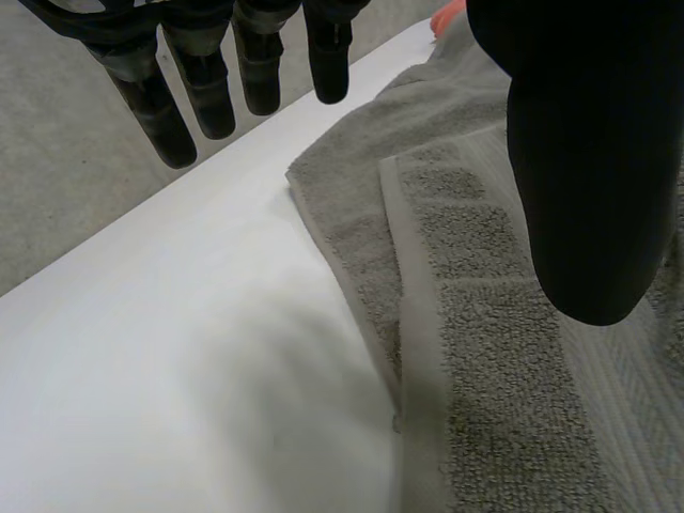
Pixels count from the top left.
**Question:** I want to know how far pixel (x=271, y=289) is from the camera. Tell me briefly.
**Answer:** That's 338 mm.

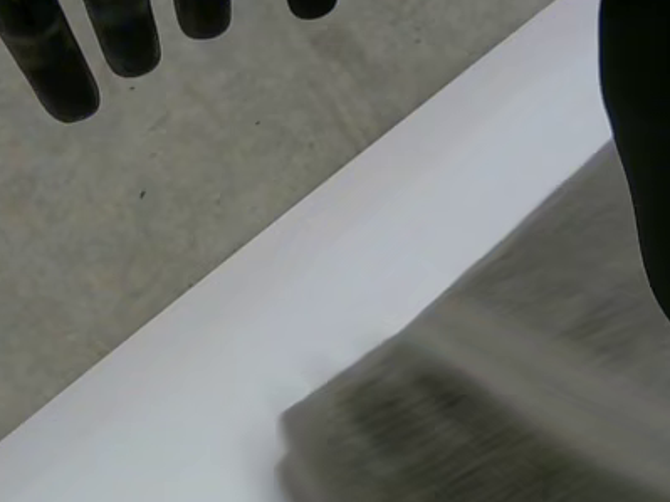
**Question:** I want to know how far pixel (x=173, y=116) is from the camera. Tell me briefly.
**Answer:** That's 619 mm.

